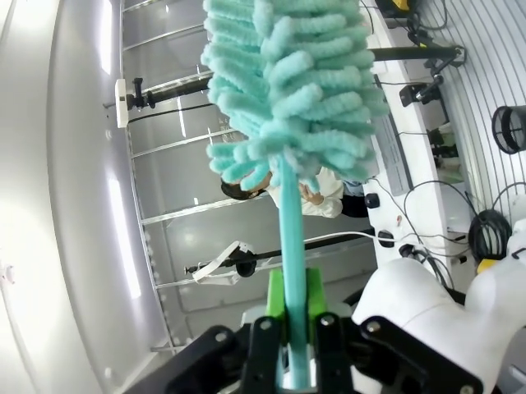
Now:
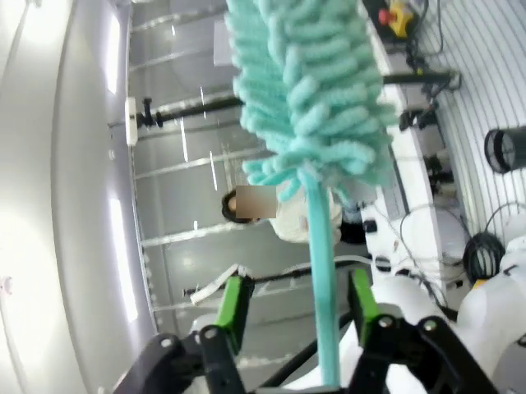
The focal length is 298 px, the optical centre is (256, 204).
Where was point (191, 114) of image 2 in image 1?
[187, 92]
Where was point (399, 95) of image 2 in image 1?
[402, 68]
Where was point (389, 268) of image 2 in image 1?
[392, 243]
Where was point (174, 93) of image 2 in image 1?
[170, 70]
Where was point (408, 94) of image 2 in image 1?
[410, 68]
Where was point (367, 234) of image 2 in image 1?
[369, 208]
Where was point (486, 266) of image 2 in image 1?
[491, 245]
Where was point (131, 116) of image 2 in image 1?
[121, 99]
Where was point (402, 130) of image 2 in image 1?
[404, 104]
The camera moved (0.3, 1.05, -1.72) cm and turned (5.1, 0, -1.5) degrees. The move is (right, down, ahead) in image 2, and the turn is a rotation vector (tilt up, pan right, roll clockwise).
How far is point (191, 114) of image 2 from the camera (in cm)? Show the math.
Same point in image 1: (187, 92)
Lens distortion: too large to triangulate
Depth by eye ≈ 47.3 cm
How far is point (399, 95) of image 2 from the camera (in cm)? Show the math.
Same point in image 1: (402, 68)
Lens distortion: too large to triangulate
Depth by eye ≈ 68.4 cm
